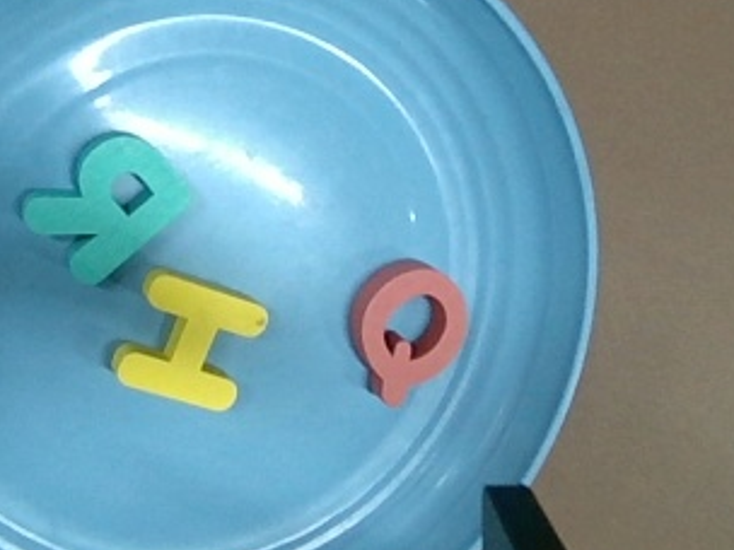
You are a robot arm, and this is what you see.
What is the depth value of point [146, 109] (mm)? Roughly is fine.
215 millimeters
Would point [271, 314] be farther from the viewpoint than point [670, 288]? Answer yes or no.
no
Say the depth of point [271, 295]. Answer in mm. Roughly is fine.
241 millimeters
